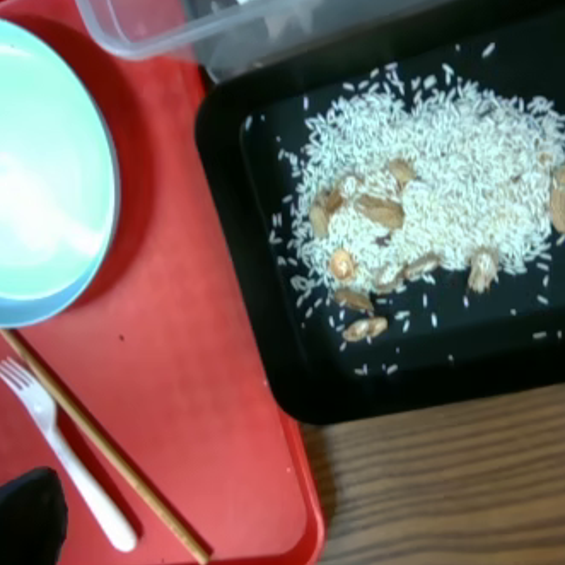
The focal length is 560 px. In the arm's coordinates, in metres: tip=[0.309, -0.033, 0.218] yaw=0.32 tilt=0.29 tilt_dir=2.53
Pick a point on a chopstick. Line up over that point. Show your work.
Chopstick: pixel (55, 390)
Going straight down, the gripper lands at: (401, 279)
Error right in the image ≈ -0.230 m
Error up in the image ≈ -0.087 m
Image right, in the arm's axes = (cos(yaw), sin(yaw)) = (cos(0.32), sin(0.32)) = (0.949, 0.315)
Image up, in the arm's axes = (-sin(yaw), cos(yaw)) = (-0.315, 0.949)
Move = error right · image right + error up · image up = -0.230 · (0.949, 0.315) + (-0.087) · (-0.315, 0.949) = (-0.191, -0.155) m
New position = tip + move = (0.309, -0.033) + (-0.191, -0.155) = (0.118, -0.188) m
Length of the move = √((-0.191)² + (-0.155)²) = 0.246 m
Lined up to begin with (within 0.02 m)? 0.246 ≥ 0.02, so no
